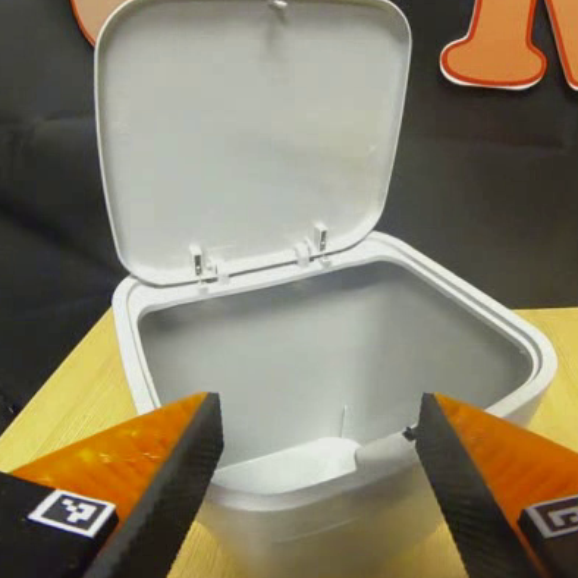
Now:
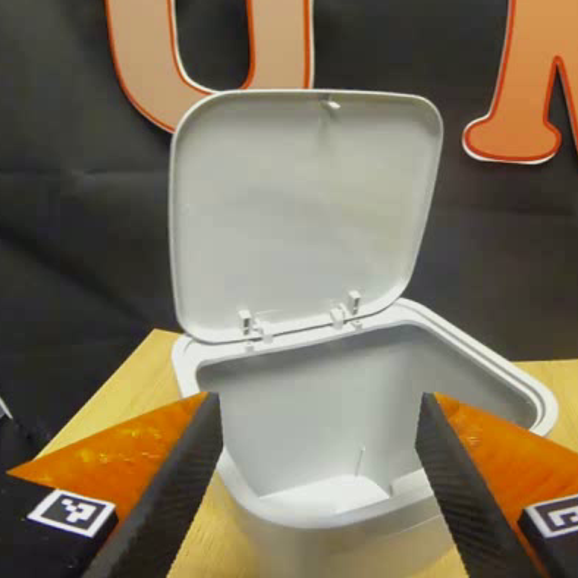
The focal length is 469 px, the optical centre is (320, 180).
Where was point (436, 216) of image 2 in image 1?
[414, 150]
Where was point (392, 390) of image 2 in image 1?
[372, 339]
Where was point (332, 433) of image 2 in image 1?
[308, 389]
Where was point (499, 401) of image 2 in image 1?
[489, 352]
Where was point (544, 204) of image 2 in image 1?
[531, 135]
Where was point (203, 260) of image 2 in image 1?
[142, 186]
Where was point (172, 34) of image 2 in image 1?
out of view
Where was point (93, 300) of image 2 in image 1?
[65, 257]
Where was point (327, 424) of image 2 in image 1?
[302, 378]
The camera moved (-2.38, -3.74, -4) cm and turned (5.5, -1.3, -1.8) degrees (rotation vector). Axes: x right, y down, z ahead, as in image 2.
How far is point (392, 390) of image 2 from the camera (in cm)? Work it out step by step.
Match in image 1: (372, 339)
Lens distortion: too large to triangulate
Depth by eye ≈ 46.4 cm
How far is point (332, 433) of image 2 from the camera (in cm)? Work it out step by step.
Match in image 1: (308, 389)
Lens distortion: too large to triangulate
Depth by eye ≈ 46.4 cm
